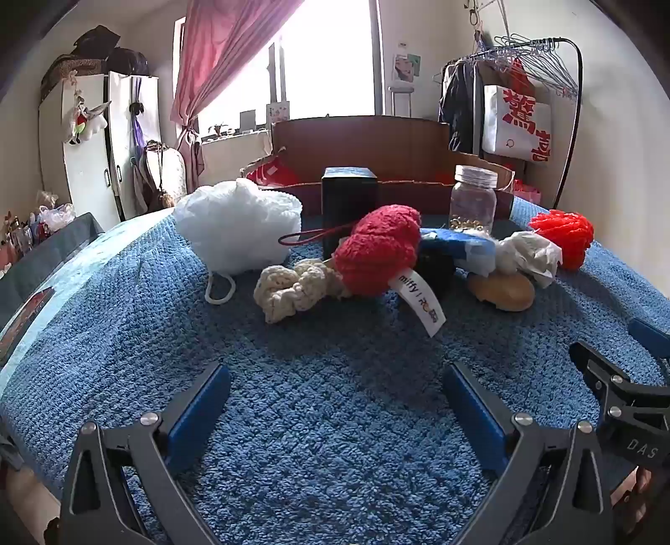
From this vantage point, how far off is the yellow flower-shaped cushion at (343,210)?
I don't see the yellow flower-shaped cushion anywhere in the frame.

Estimate how far from the lens the dark box at (349,201) is.
Approx. 18.0 cm

Where in the image do you see the red knitted plush, and how far from the camera (in centimeters)?
(377,251), 12.5 cm

